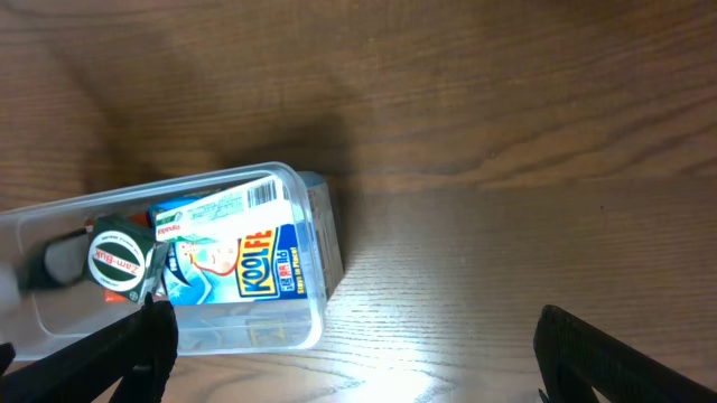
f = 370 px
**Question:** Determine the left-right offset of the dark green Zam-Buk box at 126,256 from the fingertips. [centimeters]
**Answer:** Best guess: 20.5 cm left.

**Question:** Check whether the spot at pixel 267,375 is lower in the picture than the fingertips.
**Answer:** Yes.

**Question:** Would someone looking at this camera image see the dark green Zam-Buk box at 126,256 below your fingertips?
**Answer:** No.

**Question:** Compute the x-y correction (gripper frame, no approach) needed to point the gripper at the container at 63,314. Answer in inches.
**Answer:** The sideways and vertical offset from the gripper's axis to the container at 63,314 is 11.8 in left and 7.4 in down.

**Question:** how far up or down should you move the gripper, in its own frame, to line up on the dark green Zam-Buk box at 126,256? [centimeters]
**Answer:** The up/down move of the end effector in its own frame that lines it up with the dark green Zam-Buk box at 126,256 is 10.8 cm down.

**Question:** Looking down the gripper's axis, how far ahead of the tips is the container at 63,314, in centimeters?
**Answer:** 21.2 cm.

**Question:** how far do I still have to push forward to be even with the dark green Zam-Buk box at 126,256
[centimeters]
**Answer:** The dark green Zam-Buk box at 126,256 is 19.8 cm ahead.

